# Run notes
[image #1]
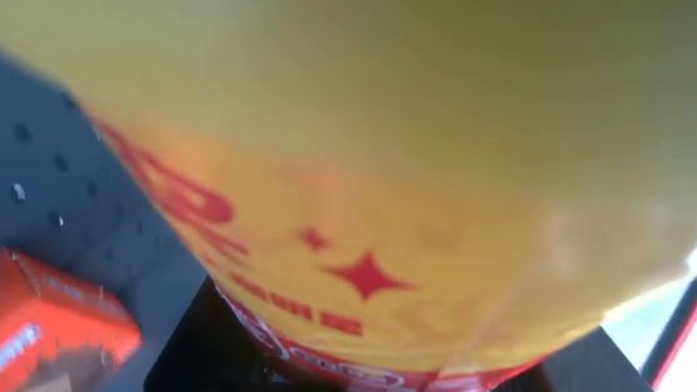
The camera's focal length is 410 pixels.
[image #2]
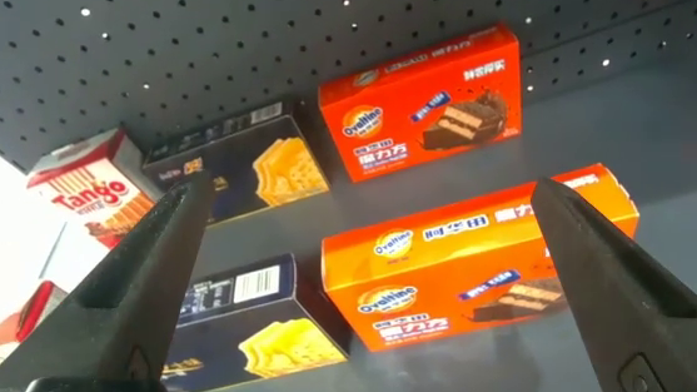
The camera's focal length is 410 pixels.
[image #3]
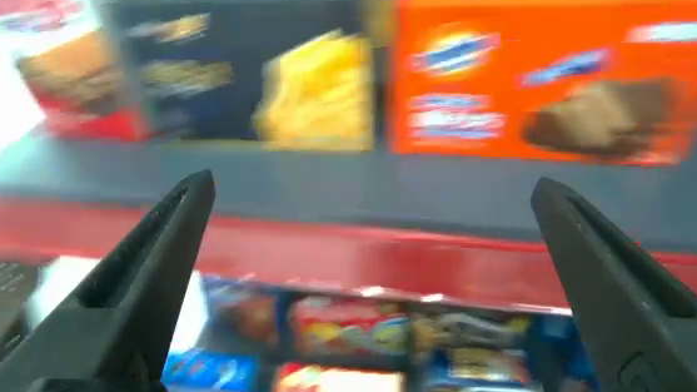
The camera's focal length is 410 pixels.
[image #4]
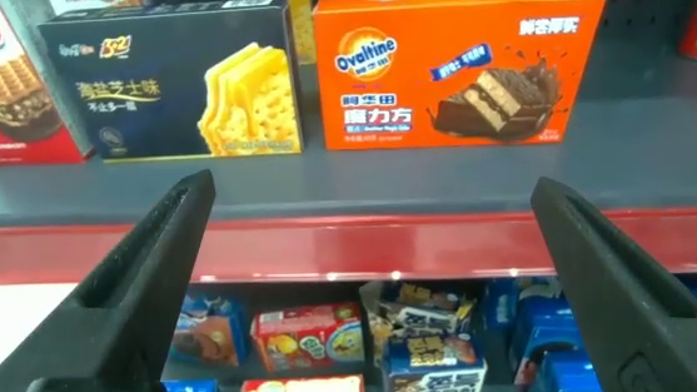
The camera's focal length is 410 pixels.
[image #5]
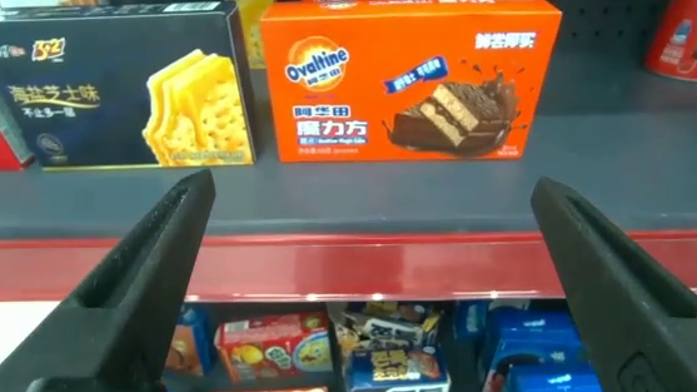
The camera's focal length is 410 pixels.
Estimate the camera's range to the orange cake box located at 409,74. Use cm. Around 26.1 cm
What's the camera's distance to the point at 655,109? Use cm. Around 36.1 cm
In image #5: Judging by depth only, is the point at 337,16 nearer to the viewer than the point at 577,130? Yes
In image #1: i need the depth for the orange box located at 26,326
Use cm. Around 19.4 cm
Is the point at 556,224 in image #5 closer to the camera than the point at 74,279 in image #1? Yes
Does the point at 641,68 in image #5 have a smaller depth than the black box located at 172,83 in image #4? No
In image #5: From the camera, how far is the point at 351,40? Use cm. Around 25.0 cm
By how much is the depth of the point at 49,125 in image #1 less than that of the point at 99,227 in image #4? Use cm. 7.4 cm
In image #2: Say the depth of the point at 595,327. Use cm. Around 9.3 cm
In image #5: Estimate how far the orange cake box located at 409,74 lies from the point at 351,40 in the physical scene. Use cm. Around 4.2 cm
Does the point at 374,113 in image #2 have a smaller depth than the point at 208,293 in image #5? No
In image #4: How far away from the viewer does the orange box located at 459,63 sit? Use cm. Around 27.3 cm
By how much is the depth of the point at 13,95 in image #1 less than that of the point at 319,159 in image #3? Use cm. 11.3 cm
